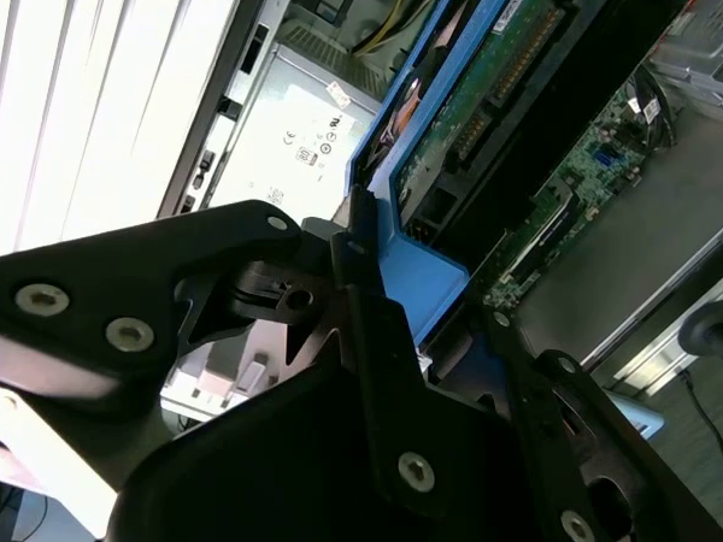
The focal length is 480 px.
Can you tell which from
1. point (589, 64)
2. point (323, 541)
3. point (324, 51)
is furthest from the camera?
point (324, 51)

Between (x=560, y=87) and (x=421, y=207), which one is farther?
(x=421, y=207)

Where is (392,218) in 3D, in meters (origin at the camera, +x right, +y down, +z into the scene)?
(0.009, -0.015, 0.135)

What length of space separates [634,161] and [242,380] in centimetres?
49.0

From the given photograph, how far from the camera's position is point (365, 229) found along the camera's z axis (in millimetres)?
133

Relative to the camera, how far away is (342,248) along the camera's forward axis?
0.368 ft

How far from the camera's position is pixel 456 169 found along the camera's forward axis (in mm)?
129

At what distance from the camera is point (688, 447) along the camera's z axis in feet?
6.762

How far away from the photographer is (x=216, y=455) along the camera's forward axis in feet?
0.199

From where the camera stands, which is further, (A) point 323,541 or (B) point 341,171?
(B) point 341,171

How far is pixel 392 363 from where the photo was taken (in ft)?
0.269

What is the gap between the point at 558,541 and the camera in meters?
0.066

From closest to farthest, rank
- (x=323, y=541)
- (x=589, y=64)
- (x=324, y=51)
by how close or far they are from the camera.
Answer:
(x=323, y=541), (x=589, y=64), (x=324, y=51)

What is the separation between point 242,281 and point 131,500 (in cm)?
5.4

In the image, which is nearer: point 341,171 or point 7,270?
point 7,270

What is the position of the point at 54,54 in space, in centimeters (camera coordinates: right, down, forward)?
(-26.5, -18.7, 41.2)

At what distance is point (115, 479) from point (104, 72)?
45.6cm

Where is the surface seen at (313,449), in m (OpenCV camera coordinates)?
(-0.007, 0.026, 0.068)

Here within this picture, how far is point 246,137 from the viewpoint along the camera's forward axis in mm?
291

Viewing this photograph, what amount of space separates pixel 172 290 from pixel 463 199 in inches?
3.20

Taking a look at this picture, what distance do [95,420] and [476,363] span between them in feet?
0.266

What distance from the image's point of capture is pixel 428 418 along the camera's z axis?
75 mm
